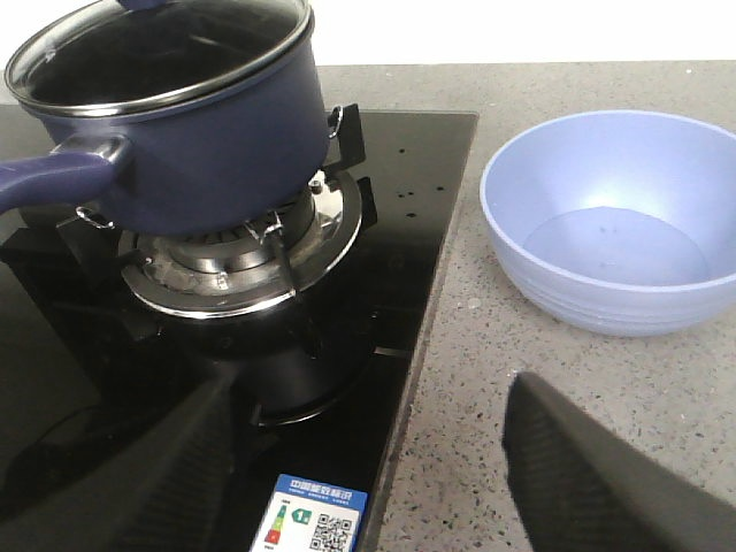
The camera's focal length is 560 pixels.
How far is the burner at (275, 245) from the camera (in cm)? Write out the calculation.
Physical size ≈ 16.2 cm
Opposite edges: (132, 290), (360, 219)
Size in pixels = √((360 − 132)² + (290 − 219)²) = 239 px
Depth = focal length × physical size / size in pixels = 560 × 16.2 / 239 = 38.0 cm
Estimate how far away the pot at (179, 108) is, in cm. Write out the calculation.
Physical size ≈ 15.1 cm
Opposite edges: (37, 117), (324, 117)
Size in pixels = 324 − 37 = 287 px
Depth = focal length × physical size / size in pixels = 560 × 15.1 / 287 = 29.5 cm
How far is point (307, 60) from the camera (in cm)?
31.5
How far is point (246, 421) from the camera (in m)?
0.30
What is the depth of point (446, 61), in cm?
58.9
